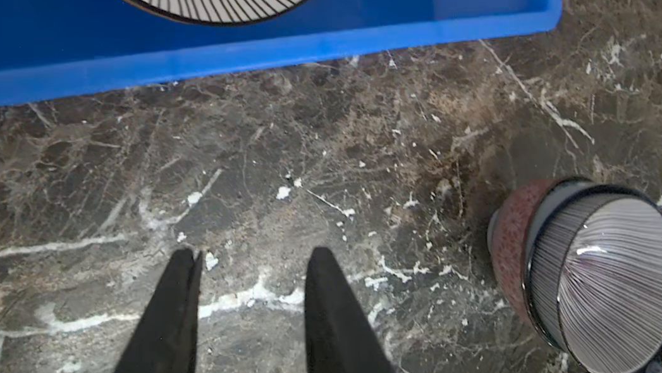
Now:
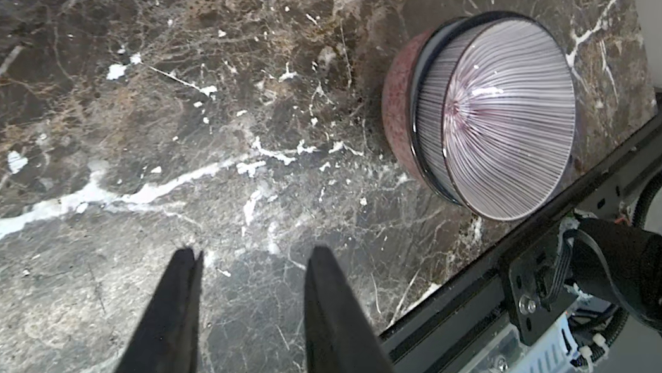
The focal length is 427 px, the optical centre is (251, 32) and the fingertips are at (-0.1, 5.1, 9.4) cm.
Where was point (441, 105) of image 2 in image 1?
[558, 268]
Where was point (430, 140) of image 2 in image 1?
[545, 296]
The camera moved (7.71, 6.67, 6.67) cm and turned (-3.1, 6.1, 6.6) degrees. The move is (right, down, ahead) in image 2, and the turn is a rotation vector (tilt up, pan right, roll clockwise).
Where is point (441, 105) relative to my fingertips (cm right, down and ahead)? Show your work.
Same point in image 1: (558, 268)
Lens distortion: small, but non-square pixels can throw off triangulation
Depth: about 23.4 cm
Right of the camera: about 10.5 cm
Down from the camera: about 3.8 cm
Offset = (right, down, depth) - fingertips = (10.5, 3.8, 23.4) - (-0.1, 5.1, 9.4) = (10.6, -1.3, 14.0) cm
Would closing now pinch that exact spot? no
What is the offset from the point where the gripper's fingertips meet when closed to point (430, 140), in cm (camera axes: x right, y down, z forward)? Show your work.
Same point in image 1: (545, 296)
Lens distortion: small, but non-square pixels can throw off triangulation
Depth: about 24.4 cm
Right of the camera: about 10.3 cm
Down from the camera: about 5.8 cm
Offset = (right, down, depth) - fingertips = (10.3, 5.8, 24.4) - (-0.1, 5.1, 9.4) = (10.4, 0.7, 15.0) cm
Would closing now pinch that exact spot? no
